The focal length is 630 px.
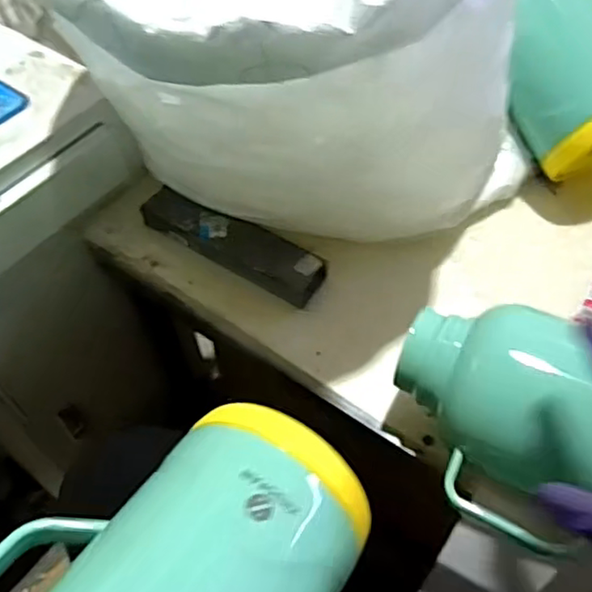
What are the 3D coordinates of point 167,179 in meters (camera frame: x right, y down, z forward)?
(-0.128, -0.117, 0.636)

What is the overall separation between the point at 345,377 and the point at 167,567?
267mm

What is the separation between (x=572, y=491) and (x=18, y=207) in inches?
19.98

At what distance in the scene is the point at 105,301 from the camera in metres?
0.750

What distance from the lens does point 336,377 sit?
0.559 m

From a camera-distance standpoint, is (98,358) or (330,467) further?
(98,358)

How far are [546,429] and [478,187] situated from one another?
29.8 centimetres

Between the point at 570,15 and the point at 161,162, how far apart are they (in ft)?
1.347

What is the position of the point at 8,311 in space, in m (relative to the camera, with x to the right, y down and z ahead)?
(-0.289, 0.015, 0.647)

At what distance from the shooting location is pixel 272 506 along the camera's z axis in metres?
0.341

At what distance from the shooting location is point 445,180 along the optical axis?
585mm

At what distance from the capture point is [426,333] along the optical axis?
0.472m

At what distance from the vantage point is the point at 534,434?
0.415 m

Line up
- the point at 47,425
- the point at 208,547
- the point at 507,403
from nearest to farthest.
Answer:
1. the point at 208,547
2. the point at 507,403
3. the point at 47,425

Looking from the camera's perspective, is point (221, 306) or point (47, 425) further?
point (47, 425)

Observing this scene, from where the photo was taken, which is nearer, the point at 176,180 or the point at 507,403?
the point at 507,403

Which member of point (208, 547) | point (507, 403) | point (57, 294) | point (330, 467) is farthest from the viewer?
point (57, 294)

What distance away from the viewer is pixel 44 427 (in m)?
0.782

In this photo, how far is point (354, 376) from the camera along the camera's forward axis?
558 millimetres

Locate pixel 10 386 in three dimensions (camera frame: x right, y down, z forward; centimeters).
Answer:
(-31.4, 10.0, 71.0)

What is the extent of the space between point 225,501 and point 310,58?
248 millimetres

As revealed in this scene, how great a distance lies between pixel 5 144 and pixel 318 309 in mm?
321

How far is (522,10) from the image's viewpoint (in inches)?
23.38
